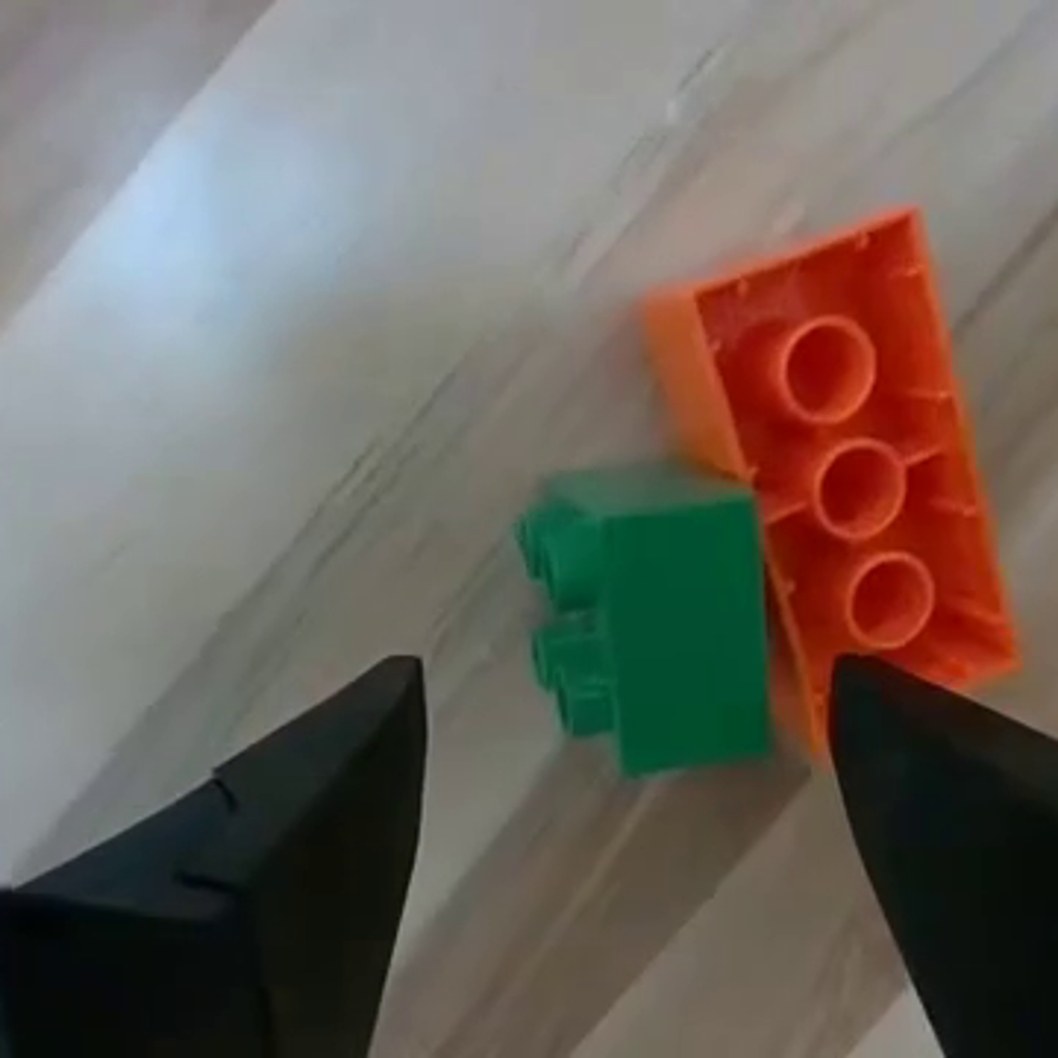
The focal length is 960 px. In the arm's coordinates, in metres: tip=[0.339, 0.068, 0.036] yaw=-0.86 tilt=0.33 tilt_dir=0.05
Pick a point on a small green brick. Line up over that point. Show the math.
Small green brick: pixel (653, 621)
Where the gripper would land: (617, 698)
Offset right in the picture: about 0.004 m
Offset up in the picture: about 0.009 m
Picture right, in the arm's axes = (cos(yaw), sin(yaw)) = (cos(-0.86), sin(-0.86)) = (0.652, -0.758)
Picture up, in the arm's axes = (-sin(yaw), cos(yaw)) = (0.758, 0.652)
Move = offset right * picture right + offset up * picture up = 0.004 * (0.652, -0.758) + 0.009 * (0.758, 0.652) = (0.009, 0.003) m
Goal = tip + move = (0.339, 0.068) + (0.009, 0.003) = (0.348, 0.071) m
Distance to move = sqrt(0.009^2 + 0.003^2) = 0.009 m
Lined up before moving (within 0.02 m)? 0.009 < 0.02, so yes
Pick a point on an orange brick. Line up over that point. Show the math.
Orange brick: pixel (839, 480)
Where the gripper would land: (617, 698)
Offset right in the picture: about 0.034 m
Offset up in the picture: about 0.025 m
Picture right, in the arm's axes = (cos(yaw), sin(yaw)) = (cos(-0.86), sin(-0.86)) = (0.652, -0.758)
Picture up, in the arm's axes = (-sin(yaw), cos(yaw)) = (0.758, 0.652)
Move = offset right * picture right + offset up * picture up = 0.034 * (0.652, -0.758) + 0.025 * (0.758, 0.652) = (0.041, -0.009) m
Goal = tip + move = (0.339, 0.068) + (0.041, -0.009) = (0.380, 0.059) m
Distance to move = sqrt(0.041^2 + (-0.009)^2) = 0.042 m
Lined up before moving (within 0.02 m)? 0.042 >= 0.02, so no
